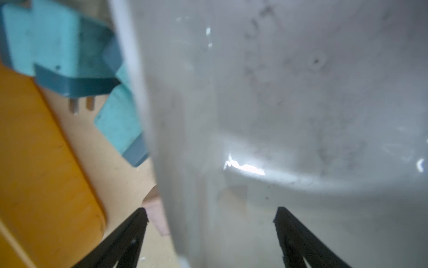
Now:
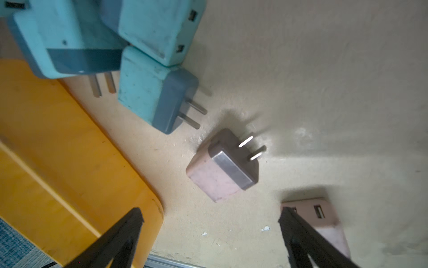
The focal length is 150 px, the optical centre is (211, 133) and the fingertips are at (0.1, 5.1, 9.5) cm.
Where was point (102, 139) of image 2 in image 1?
[59, 143]
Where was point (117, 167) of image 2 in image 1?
[68, 176]
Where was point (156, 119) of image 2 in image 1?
[128, 152]
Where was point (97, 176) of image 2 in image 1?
[40, 185]
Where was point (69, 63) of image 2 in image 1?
[55, 84]
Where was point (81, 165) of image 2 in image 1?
[26, 170]
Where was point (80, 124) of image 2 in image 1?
[41, 125]
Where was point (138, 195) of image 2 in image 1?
[83, 211]
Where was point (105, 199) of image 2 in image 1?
[42, 212]
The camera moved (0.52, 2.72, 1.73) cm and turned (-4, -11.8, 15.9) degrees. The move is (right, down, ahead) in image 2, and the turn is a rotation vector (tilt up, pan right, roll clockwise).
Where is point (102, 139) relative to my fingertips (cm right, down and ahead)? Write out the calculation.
In image 1: (59, 143)
Lens distortion: small
Corrected for the turn = (59, 143) rotated by (4, 11.8, -15.9) degrees = (118, 163)
Shift in y = 163 - 139 = 24 px
Pixels from centre = 163 - 133 = 30 px
Depth = (focal length * move down - pixels from centre * move ahead) / shift = (150 * 2.72 - 30 * 1.73) / 24 = (408 - 51.9) / 24 = 356.1 / 24 = 14.8 cm
Right of the camera = (x - centre x) * depth / focal length = (102 - 211) * 14.8 / 150 = -10.8 cm
Down from the camera = (y - centre y) * depth / focal length = (139 - 133) * 14.8 / 150 = 0.6 cm
Offset = (right, down, depth) - fingertips = (-10.8, 0.6, 14.8) - (0.1, 5.1, 9.5) = (-10.9, -4.5, 5.3) cm
Between the fingers? no
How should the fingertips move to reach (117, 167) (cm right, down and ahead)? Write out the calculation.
In image 1: (68, 176)
Lens distortion: small
Corrected for the turn = (68, 176) rotated by (4, 11.8, -15.9) degrees = (132, 187)
Shift in y = 187 - 167 = 20 px
Pixels from centre = 187 - 133 = 54 px
Depth = (focal length * move down - pixels from centre * move ahead) / shift = (150 * 2.72 - 54 * 1.73) / 20 = (408 - 93.42) / 20 = 314.58 / 20 = 15.7 cm
Right of the camera ~ -9.8 cm
Down from the camera ~ 3.3 cm
Offset = (right, down, depth) - fingertips = (-9.8, 3.3, 15.7) - (0.1, 5.1, 9.5) = (-9.9, -1.8, 6.2) cm
Between the fingers? no
